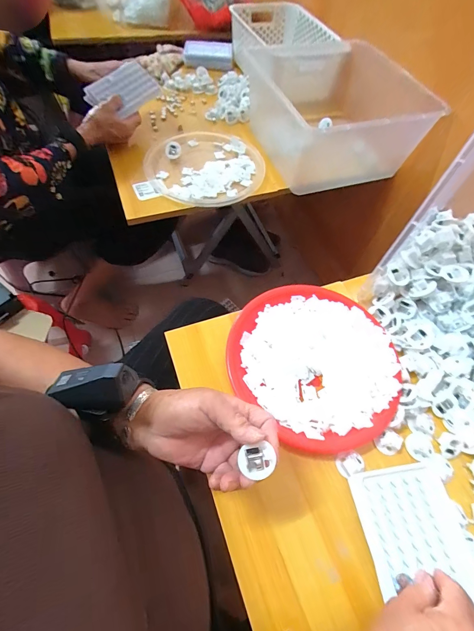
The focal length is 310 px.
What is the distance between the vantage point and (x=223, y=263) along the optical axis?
3.645ft

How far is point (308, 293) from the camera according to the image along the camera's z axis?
471 mm

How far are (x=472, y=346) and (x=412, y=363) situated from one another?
9.1 centimetres

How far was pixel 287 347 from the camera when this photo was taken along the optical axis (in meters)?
0.433

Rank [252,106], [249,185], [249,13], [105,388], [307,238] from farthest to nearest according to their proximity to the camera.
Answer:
[307,238] → [249,13] → [252,106] → [249,185] → [105,388]

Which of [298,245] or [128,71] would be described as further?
[298,245]

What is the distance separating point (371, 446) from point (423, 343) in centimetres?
16.3

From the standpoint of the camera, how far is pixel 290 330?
1.466 ft

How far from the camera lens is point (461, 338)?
432 mm

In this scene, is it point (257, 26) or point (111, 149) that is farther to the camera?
point (257, 26)

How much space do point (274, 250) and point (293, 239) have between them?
178mm

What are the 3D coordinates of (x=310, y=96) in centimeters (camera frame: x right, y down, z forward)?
(20.1, -59.5, 83.8)

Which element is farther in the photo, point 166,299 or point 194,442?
point 166,299

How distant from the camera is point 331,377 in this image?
1.367ft

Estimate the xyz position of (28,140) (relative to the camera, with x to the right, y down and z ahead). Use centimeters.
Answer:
(-43.3, -36.6, 64.1)

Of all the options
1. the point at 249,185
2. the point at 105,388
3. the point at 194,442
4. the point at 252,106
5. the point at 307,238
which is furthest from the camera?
the point at 307,238

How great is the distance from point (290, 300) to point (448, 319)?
22.7 centimetres

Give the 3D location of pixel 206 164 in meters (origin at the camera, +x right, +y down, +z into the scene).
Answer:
(-0.061, -0.303, 0.619)

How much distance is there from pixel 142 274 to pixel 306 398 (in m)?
0.827

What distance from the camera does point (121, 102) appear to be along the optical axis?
612mm

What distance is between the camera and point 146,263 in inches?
44.32

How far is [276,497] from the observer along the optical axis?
13.62 inches

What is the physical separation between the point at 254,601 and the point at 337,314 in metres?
0.348
